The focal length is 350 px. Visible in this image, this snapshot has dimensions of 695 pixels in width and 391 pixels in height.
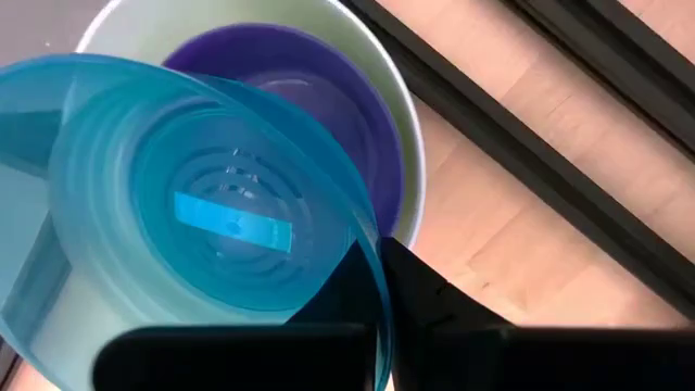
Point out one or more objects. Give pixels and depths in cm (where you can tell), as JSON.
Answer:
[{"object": "teal bowl", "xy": [206, 206], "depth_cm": 13.0}, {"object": "white bowl", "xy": [404, 129]}, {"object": "dark blue bowl", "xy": [325, 88], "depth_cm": 15.8}]

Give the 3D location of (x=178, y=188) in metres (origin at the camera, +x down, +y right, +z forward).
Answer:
(-0.003, -0.063, 0.130)

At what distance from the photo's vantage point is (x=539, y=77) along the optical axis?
160 mm

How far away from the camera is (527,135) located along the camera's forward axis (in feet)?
0.516

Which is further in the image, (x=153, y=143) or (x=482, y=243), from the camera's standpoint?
(x=482, y=243)

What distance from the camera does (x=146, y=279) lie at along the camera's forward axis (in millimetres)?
138

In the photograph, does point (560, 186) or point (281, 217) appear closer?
point (281, 217)

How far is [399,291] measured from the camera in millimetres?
75

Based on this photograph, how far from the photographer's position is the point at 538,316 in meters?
0.191

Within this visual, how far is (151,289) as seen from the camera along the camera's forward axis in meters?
0.137

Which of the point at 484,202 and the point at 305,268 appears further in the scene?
the point at 484,202

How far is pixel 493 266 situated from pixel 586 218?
0.050 metres

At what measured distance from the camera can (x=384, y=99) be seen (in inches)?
5.69

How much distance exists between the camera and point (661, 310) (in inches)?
6.95

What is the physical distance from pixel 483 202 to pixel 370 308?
5.23 inches

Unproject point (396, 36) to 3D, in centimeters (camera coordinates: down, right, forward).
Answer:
(-6.9, 2.1, 15.1)

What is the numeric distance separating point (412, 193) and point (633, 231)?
0.106 m
